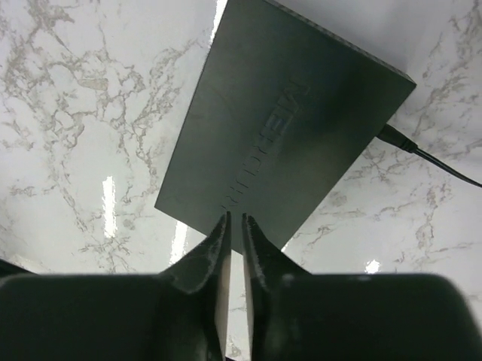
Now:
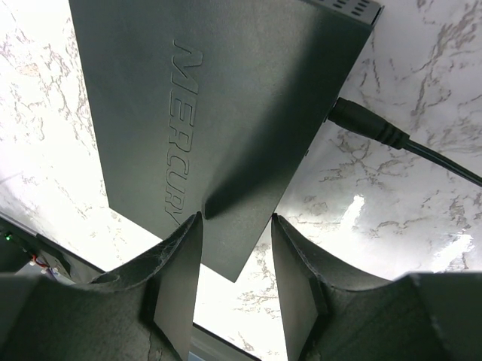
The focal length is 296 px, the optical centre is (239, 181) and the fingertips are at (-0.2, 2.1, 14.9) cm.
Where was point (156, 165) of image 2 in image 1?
[231, 163]
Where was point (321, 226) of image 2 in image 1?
[339, 215]
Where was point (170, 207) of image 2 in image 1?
[228, 201]
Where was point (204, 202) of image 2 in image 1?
[261, 197]
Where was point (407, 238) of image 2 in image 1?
[398, 219]
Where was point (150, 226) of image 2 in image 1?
[194, 224]
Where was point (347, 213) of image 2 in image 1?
[360, 203]
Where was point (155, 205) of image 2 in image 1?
[211, 201]
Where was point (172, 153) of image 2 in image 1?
[252, 154]
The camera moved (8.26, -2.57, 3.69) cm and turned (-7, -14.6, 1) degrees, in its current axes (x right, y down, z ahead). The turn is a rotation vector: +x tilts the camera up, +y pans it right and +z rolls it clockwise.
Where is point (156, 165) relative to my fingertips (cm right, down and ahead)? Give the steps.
Match in image 1: (231, 163)
Lens distortion: small
Corrected for the turn = (231, 163) rotated by (7, 14.6, -1) degrees = (308, 125)
Shift in x = 308 − 156 = 152 px
Pixels from centre = 308 − 239 = 69 px
Depth = (focal length × move right − pixels from centre × move ahead) ÷ shift = (296 × 8.26 − 69 × 3.69) ÷ 152 = (2444.96 − 254.61) ÷ 152 = 2190.35 ÷ 152 = 14.4 cm
Right of the camera = (x − centre x) × depth ÷ focal length = (156 − 239) × 14.4 ÷ 296 = -4.0 cm
Down from the camera = (y − centre y) × depth ÷ focal length = (165 − 181) × 14.4 ÷ 296 = -0.8 cm
From the fingertips = (right, down, depth) − fingertips = (-4.0, -0.8, 14.4) − (-0.2, 2.1, 14.9) = (-3.8, -2.9, -0.5) cm
If I closed now, would that point be between the fingertips? no
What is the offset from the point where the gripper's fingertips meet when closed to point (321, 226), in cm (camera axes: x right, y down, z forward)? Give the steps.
Match in image 1: (339, 215)
Lens distortion: small
Corrected for the turn = (339, 215) rotated by (7, 14.6, -1) degrees = (433, 178)
Shift in x = 433 − 321 = 112 px
Pixels from centre = 433 − 239 = 194 px
Depth = (focal length × move right − pixels from centre × move ahead) ÷ shift = (296 × 8.26 − 194 × 3.69) ÷ 112 = (2444.96 − 715.86) ÷ 112 = 1729.1 ÷ 112 = 15.4 cm
Right of the camera = (x − centre x) × depth ÷ focal length = (321 − 239) × 15.4 ÷ 296 = 4.3 cm
Down from the camera = (y − centre y) × depth ÷ focal length = (226 − 181) × 15.4 ÷ 296 = 2.3 cm
From the fingertips = (right, down, depth) − fingertips = (4.3, 2.3, 15.4) − (-0.2, 2.1, 14.9) = (4.5, 0.2, 0.5) cm
If I closed now, would that point be between the fingertips? maybe
